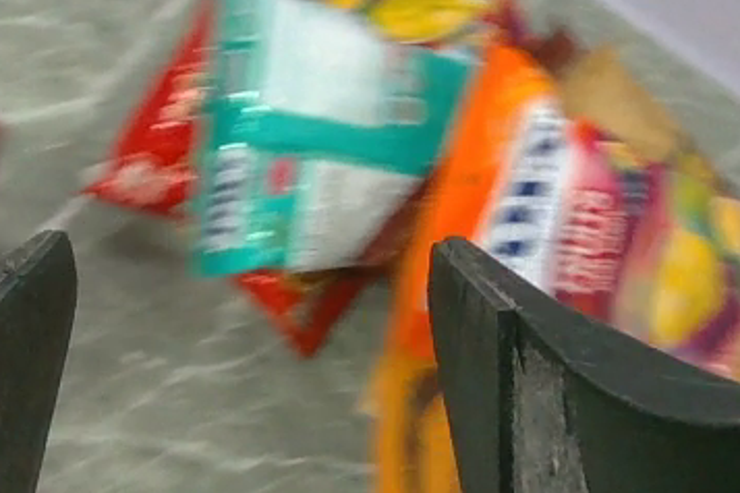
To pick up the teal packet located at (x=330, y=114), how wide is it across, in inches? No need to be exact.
approximately 4 inches

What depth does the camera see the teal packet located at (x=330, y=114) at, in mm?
approximately 350 millimetres

